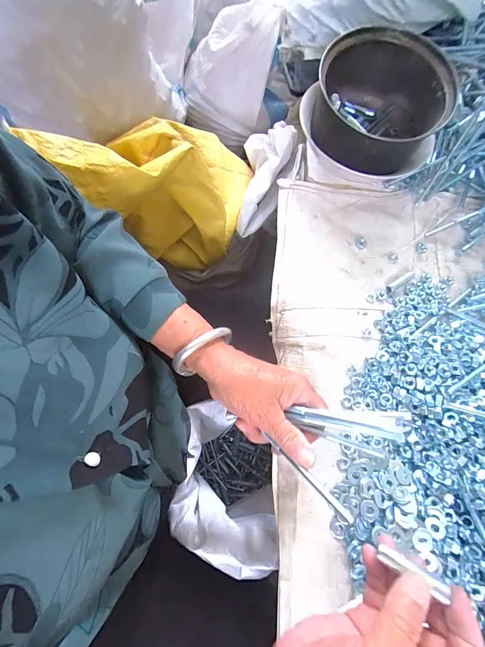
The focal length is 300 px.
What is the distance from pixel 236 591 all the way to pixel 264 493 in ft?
0.976

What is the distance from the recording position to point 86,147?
0.370m

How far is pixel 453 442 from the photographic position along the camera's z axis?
1.091 feet

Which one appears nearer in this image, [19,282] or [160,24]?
[19,282]

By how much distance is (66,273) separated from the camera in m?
0.228

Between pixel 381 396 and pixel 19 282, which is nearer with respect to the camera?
pixel 19 282

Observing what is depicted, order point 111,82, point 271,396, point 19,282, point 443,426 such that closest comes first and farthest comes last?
point 19,282
point 271,396
point 443,426
point 111,82

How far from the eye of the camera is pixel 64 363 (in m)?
0.218

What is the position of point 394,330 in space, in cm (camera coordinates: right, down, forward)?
(19.5, 0.9, 38.8)

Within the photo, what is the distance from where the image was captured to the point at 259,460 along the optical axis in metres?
0.686

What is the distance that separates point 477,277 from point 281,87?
23.13 inches

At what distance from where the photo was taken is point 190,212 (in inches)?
20.44

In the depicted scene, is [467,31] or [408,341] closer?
[408,341]

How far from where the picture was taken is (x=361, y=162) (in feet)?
1.497

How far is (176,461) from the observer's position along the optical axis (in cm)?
37.1

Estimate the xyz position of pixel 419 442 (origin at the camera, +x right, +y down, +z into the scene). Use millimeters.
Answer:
(200, 135, 342)

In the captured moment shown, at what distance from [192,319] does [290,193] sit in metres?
0.268

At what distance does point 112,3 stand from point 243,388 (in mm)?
506

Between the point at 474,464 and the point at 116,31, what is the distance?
0.685 meters

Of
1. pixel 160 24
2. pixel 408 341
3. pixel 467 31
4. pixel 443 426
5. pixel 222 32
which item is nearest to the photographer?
pixel 443 426

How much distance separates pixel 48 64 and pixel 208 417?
550 millimetres

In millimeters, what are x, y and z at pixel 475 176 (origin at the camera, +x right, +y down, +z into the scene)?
(373, -235, 482)

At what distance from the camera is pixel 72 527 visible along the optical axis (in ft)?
0.687
